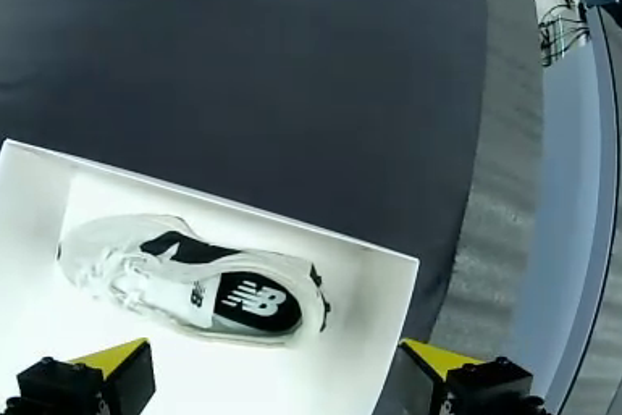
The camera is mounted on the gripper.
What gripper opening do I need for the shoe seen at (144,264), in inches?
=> ~3.2 in
